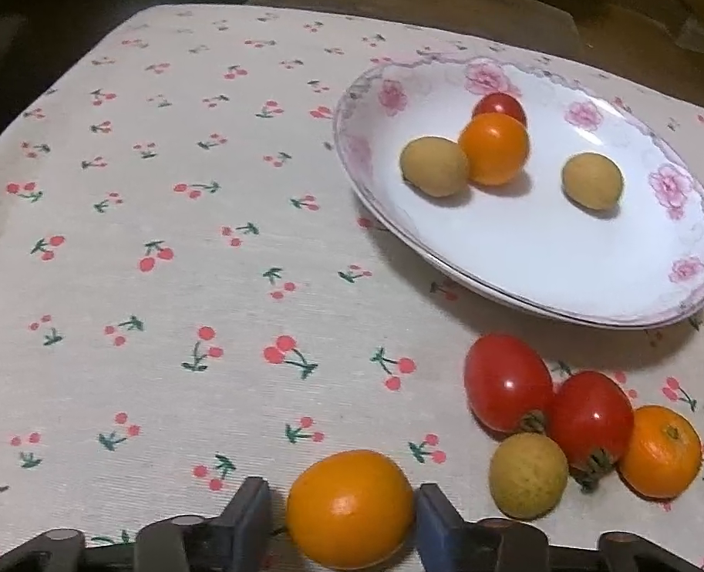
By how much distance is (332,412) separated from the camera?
18.6 cm

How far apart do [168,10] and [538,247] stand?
0.313 meters

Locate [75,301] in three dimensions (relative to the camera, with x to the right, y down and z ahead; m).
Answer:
(-0.103, 0.003, 0.198)

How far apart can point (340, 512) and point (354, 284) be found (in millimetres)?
105

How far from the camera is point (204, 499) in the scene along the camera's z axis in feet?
0.526

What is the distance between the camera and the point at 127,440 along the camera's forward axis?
168 millimetres

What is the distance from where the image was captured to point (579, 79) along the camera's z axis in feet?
1.184

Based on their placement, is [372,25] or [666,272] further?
[372,25]

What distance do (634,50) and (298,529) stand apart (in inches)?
51.45

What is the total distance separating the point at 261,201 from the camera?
0.803 ft

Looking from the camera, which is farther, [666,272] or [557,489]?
[666,272]

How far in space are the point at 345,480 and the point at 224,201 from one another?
0.144 metres

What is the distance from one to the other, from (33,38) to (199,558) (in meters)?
0.365

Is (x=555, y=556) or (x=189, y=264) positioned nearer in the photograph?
(x=555, y=556)

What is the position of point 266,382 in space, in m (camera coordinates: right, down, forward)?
(-0.029, 0.032, 0.190)

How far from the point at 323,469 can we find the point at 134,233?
0.134 meters

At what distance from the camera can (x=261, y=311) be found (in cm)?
20.7

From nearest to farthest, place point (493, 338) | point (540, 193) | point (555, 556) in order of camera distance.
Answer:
point (555, 556) < point (493, 338) < point (540, 193)

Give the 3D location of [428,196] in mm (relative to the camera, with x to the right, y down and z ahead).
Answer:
(33, -39, 250)

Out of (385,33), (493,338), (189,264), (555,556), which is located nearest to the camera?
(555,556)

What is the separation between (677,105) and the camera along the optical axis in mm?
369

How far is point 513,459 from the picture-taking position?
165 millimetres

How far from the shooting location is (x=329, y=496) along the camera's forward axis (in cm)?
13.4
